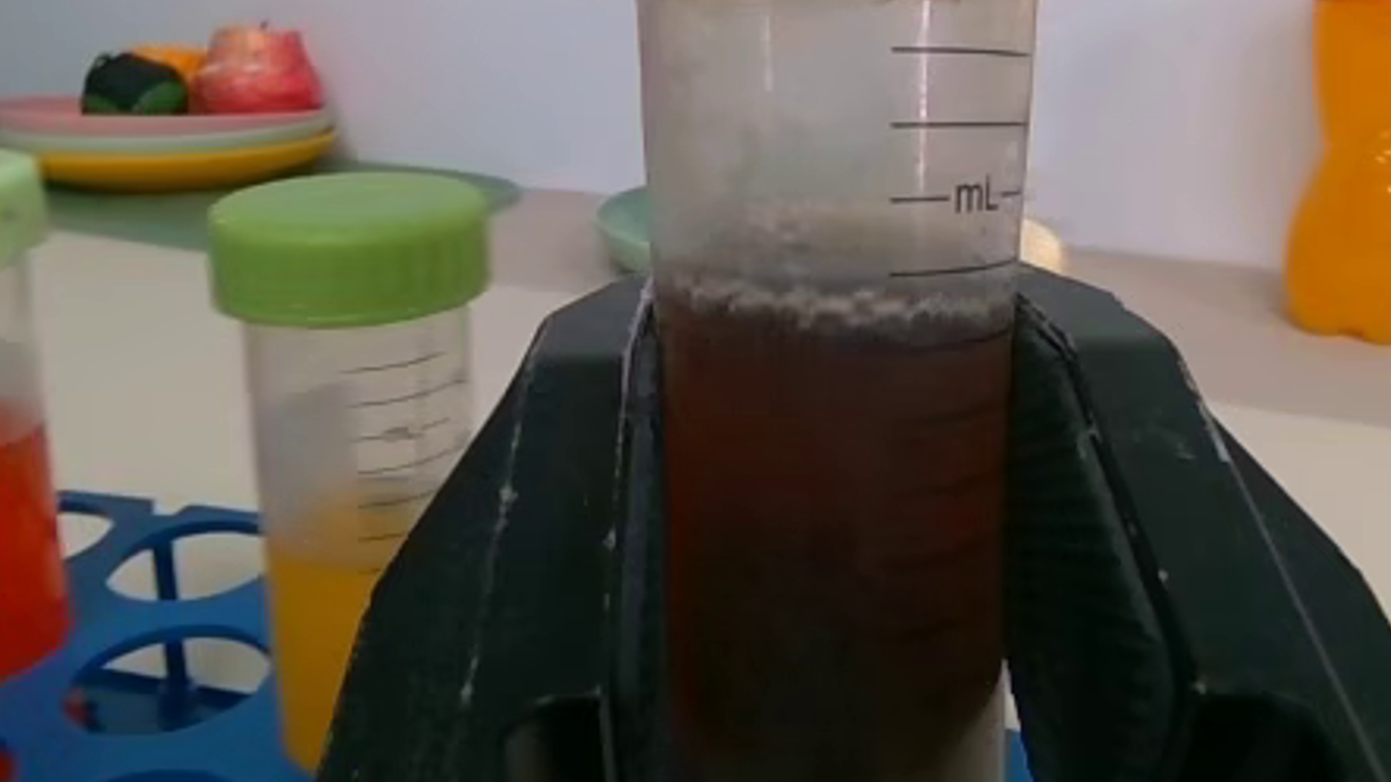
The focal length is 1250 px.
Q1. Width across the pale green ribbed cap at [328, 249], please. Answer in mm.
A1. That'd be about 32 mm.

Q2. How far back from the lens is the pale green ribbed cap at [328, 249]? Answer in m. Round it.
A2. Depth: 0.14 m.

